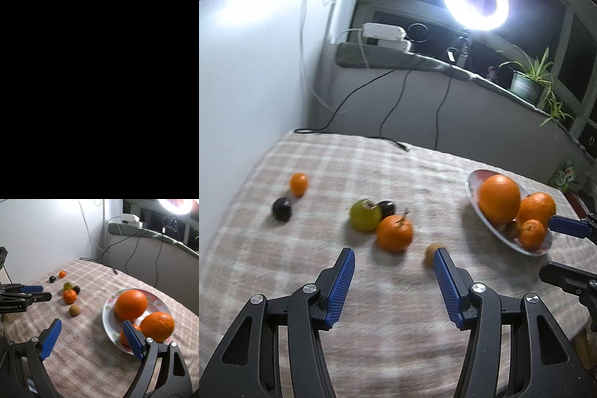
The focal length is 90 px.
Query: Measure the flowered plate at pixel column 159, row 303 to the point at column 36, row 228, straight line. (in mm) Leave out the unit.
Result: 490
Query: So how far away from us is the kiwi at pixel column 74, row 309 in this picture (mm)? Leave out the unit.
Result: 213
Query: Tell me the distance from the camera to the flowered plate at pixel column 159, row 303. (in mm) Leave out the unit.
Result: 219
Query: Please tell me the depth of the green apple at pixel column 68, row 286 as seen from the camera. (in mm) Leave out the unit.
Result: 261
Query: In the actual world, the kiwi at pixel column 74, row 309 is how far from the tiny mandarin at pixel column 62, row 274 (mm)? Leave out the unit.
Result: 181
